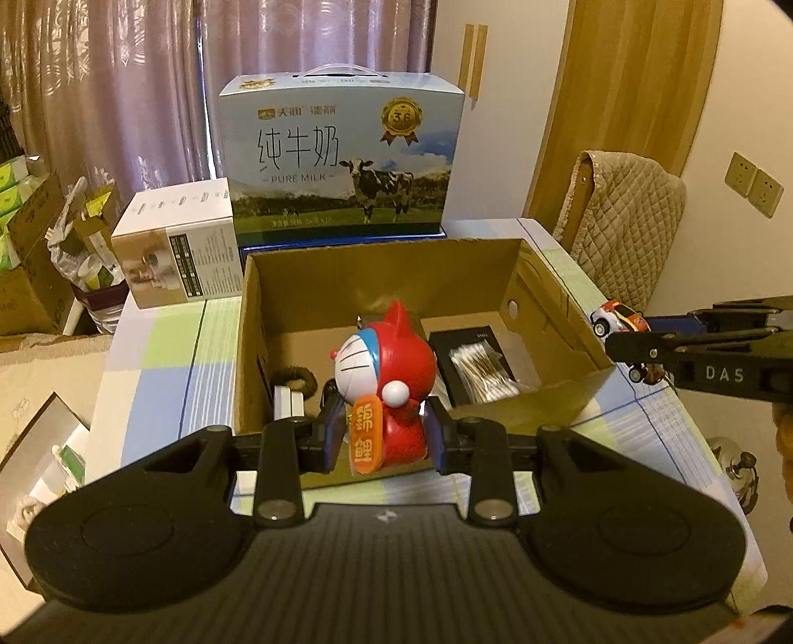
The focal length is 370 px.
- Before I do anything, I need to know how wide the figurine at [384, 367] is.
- About 3.9 cm.
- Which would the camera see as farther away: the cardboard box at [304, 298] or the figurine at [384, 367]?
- The cardboard box.
